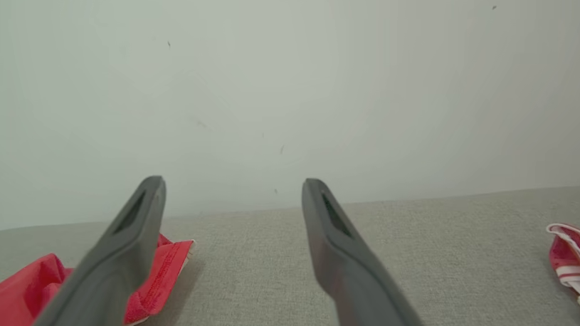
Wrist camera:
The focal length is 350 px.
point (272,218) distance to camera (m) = 0.44
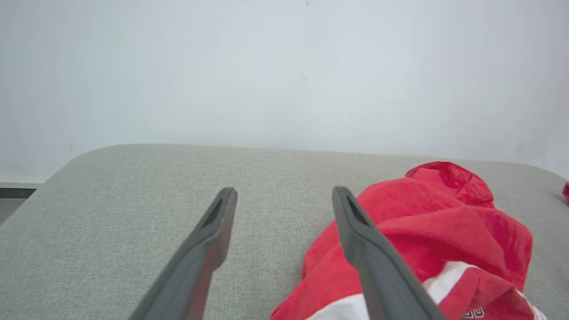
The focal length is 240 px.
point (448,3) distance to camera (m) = 0.60
